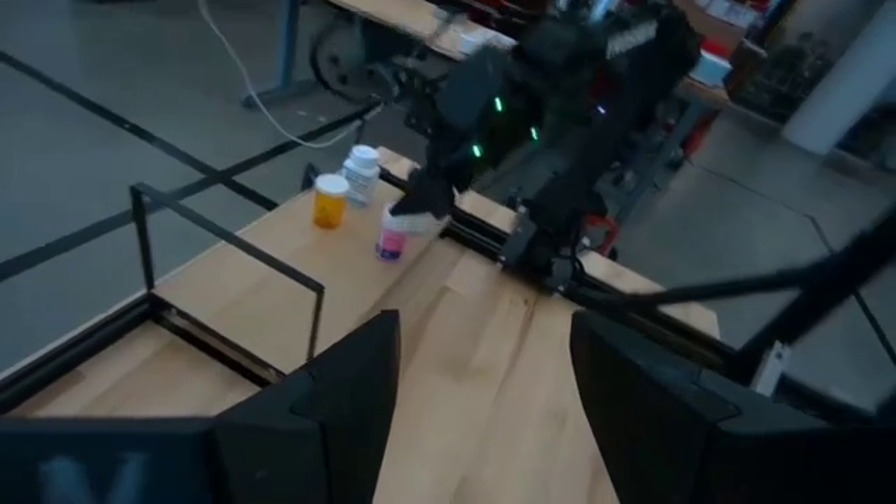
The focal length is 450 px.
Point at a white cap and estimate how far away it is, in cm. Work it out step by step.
Pixel: (331, 184)
Edges: (315, 181), (349, 188)
Size in the image = √((349 − 315)² + (188 − 181)²) = 35 px
Physical size ≈ 4.6 cm
Depth = focal length × physical size / size in the image = 450 × 4.6 / 35 = 59.1 cm
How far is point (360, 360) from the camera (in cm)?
7.7
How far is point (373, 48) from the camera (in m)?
3.258
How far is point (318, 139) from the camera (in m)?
2.675
